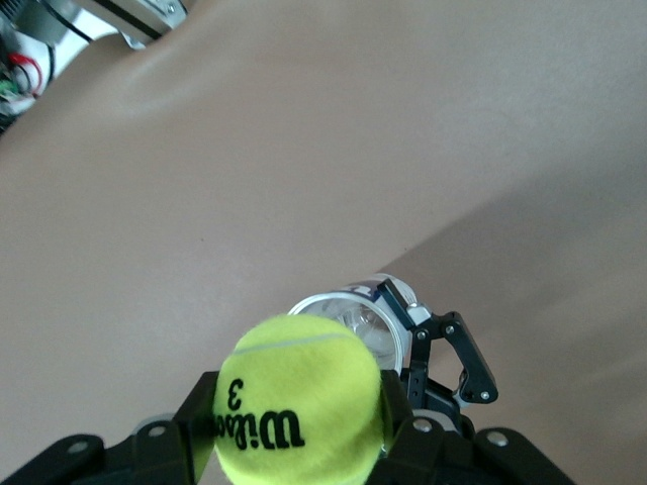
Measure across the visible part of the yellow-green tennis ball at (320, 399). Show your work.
Real size ~ 5.7 cm
Opposite edges: (213, 399), (381, 399)
Size in the image = 381 - 213 = 168 px
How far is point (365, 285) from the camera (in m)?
0.290
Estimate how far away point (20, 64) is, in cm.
51.4
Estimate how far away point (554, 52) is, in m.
0.376
